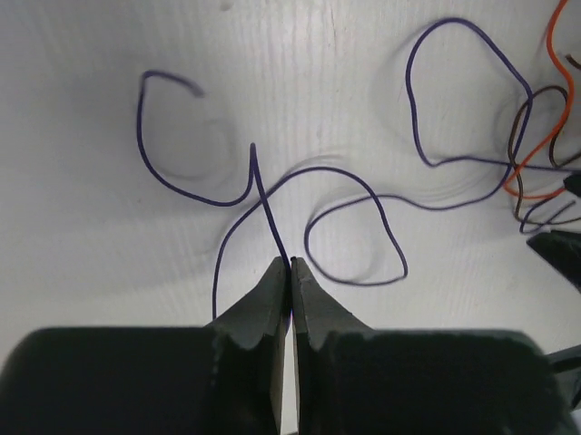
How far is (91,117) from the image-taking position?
12.6 centimetres

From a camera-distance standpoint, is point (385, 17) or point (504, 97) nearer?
point (385, 17)

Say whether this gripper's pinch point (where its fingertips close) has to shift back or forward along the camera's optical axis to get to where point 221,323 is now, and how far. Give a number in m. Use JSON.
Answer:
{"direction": "back", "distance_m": 0.070}

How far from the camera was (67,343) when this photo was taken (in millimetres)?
32

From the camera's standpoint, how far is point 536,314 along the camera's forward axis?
11.25 inches

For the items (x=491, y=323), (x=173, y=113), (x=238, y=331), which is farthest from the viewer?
(x=491, y=323)

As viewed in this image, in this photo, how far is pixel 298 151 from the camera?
0.506ft

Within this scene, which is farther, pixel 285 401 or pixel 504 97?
pixel 504 97

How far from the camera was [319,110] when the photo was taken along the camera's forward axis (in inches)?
5.76

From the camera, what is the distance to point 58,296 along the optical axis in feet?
0.535

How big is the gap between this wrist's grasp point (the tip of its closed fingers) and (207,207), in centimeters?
4.4

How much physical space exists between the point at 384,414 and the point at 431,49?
0.152 metres

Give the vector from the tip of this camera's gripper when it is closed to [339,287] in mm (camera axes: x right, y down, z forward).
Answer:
(29, 20, 58)

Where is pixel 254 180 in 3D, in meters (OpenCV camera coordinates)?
(-0.017, -0.019, 0.156)

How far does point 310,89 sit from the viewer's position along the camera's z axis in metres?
0.140

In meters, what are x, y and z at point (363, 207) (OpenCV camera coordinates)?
(0.036, -0.008, 0.180)

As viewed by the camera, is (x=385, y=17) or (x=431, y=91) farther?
(x=431, y=91)

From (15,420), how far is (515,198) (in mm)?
234

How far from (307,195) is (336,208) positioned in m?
0.018

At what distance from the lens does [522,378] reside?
30 mm

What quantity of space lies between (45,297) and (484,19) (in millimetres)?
225

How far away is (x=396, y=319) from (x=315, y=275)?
0.080 meters

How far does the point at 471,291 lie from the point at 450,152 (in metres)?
0.117

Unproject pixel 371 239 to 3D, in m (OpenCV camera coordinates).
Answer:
(0.043, 0.009, 0.194)

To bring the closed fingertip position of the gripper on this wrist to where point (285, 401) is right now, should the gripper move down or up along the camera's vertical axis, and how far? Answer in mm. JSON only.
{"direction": "down", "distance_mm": 30}

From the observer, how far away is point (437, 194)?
18.8cm

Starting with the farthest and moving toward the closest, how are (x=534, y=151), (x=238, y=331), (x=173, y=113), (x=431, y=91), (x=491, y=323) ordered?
(x=491, y=323), (x=534, y=151), (x=431, y=91), (x=173, y=113), (x=238, y=331)
